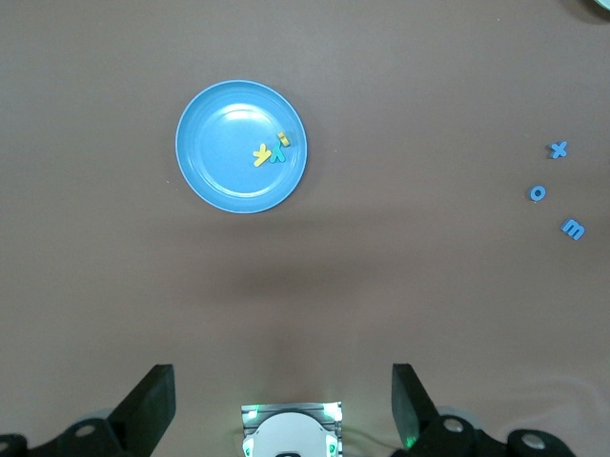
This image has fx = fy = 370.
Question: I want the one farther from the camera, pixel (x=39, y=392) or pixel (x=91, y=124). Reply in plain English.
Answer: Pixel (x=39, y=392) is more distant.

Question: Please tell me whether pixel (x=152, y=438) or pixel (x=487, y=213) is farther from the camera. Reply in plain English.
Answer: Pixel (x=487, y=213) is deeper.

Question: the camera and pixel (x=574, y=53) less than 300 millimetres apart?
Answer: No

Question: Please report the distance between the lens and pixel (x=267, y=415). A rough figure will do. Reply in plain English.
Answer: I'd say 720 millimetres.

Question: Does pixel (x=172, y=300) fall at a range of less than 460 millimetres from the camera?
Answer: No

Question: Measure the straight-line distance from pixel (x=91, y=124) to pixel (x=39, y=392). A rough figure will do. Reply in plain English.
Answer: roughly 515 millimetres

